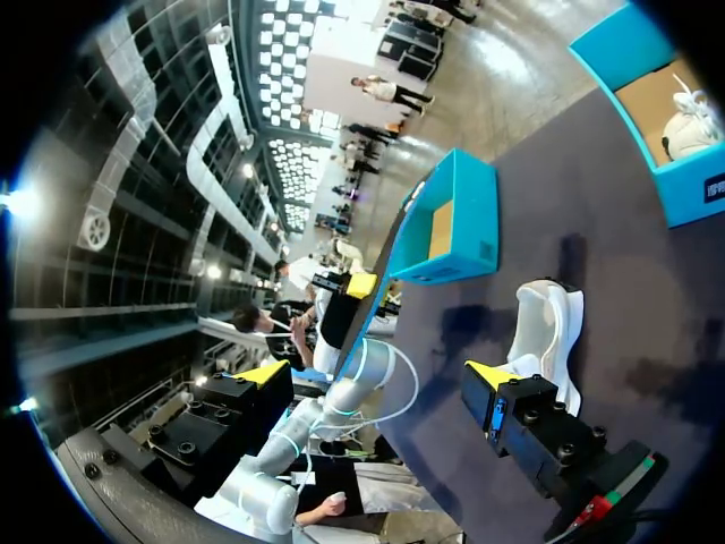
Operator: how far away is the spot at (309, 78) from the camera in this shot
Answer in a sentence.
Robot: From where the picture was taken, the spot at (309, 78) is about 402 centimeters away.
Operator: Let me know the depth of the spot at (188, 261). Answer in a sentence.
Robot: The spot at (188, 261) sits 447 centimeters from the camera.
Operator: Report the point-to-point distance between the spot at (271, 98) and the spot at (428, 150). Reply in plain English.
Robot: Straight-line distance, the spot at (271, 98) to the spot at (428, 150): 482 centimeters.
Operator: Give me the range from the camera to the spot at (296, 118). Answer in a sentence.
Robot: The depth of the spot at (296, 118) is 535 centimeters.
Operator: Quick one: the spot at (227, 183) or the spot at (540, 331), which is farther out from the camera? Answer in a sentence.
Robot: Of the two, the spot at (540, 331) and the spot at (227, 183), the farther is the spot at (227, 183).
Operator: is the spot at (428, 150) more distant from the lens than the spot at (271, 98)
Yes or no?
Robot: no
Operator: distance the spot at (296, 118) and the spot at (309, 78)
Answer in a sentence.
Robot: Measured in 3D, the distance from the spot at (296, 118) to the spot at (309, 78) is 152 centimeters.
